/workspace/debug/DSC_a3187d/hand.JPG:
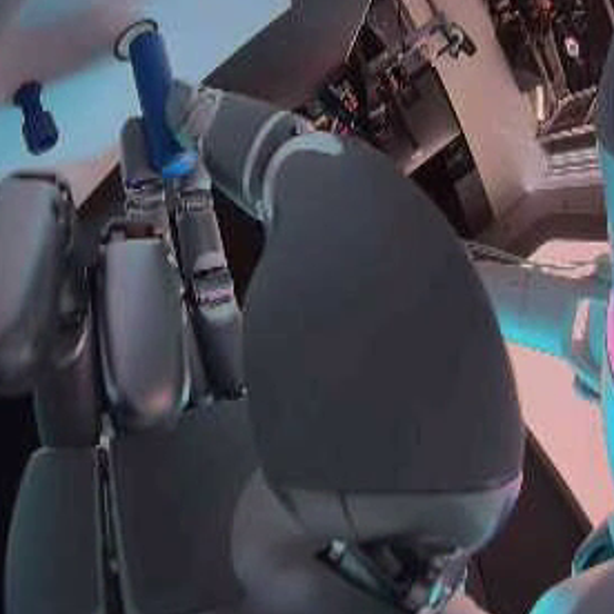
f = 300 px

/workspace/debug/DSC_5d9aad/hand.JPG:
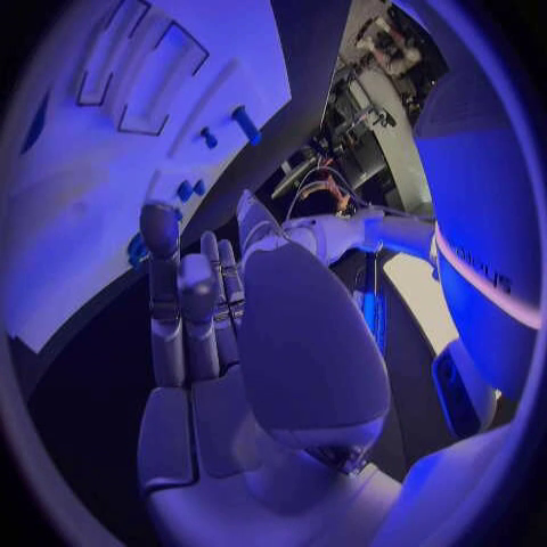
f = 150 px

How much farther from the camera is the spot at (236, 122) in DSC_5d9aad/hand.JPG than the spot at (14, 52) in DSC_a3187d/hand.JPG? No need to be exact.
0.12 m.
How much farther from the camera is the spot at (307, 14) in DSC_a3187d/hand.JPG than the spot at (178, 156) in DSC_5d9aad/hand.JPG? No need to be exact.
0.06 m.
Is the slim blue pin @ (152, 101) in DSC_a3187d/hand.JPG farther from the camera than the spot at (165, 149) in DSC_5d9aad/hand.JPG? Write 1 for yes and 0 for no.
0
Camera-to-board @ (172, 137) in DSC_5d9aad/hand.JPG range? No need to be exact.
0.12 m.
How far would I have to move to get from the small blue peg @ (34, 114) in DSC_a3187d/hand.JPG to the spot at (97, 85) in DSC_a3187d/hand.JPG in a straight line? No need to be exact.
0.04 m.
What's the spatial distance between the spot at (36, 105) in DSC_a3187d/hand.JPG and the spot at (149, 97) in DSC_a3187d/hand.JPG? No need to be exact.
0.05 m.
